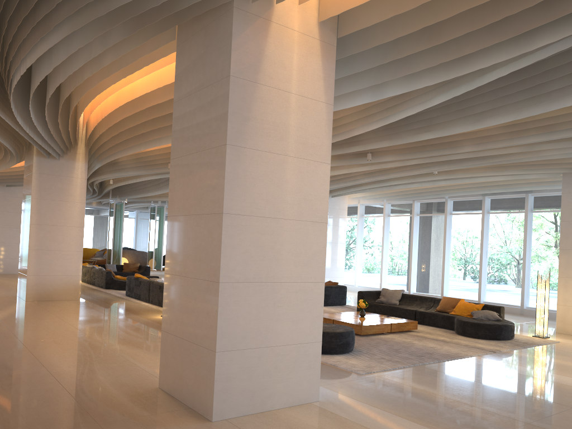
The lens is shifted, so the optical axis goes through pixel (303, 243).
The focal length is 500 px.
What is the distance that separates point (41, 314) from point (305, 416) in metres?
7.54

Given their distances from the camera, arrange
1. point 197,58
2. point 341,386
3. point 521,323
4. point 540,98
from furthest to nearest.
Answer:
point 521,323 → point 540,98 → point 341,386 → point 197,58

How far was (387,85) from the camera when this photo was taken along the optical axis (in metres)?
6.09

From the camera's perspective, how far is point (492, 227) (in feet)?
50.3

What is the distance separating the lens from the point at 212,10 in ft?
15.8

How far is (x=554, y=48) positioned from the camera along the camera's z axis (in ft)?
14.9

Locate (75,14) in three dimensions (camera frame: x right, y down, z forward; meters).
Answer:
(-2.11, -2.11, 4.58)

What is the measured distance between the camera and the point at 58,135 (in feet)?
35.8

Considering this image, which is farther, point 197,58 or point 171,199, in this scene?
point 171,199

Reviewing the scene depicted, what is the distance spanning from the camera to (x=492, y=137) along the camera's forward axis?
842cm

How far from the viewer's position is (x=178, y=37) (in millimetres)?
5435

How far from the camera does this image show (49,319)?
9.55 metres

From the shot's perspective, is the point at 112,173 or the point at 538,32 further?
the point at 112,173

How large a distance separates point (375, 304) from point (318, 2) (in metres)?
8.37

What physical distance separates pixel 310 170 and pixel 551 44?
252cm

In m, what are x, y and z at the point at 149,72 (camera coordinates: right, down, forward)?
(-2.22, -2.45, 7.14)

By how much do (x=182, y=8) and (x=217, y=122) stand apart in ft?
3.36

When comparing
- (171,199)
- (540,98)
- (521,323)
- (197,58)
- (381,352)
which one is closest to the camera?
(197,58)

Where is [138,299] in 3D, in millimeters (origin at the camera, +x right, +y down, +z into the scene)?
(-4378, 1493, 13197)

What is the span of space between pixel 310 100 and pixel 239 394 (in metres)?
2.97

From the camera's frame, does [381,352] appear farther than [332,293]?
No

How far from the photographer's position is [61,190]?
1242 cm

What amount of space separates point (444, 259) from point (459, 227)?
117 centimetres
